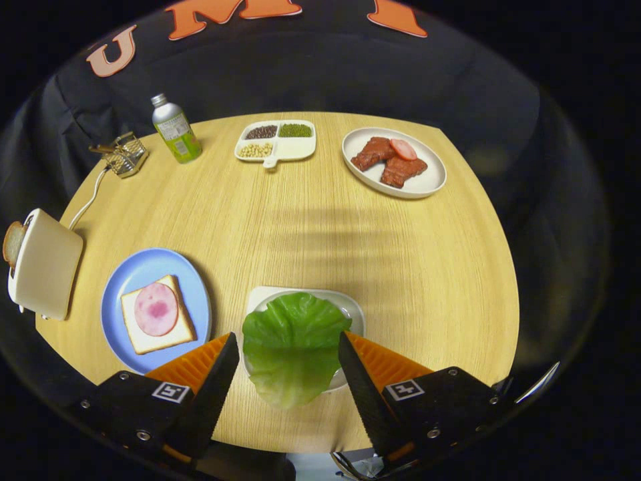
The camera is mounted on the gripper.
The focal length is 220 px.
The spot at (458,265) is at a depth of 11.1 inches.
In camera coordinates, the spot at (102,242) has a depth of 11.0 inches.
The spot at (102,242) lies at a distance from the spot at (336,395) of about 20.5 inches.
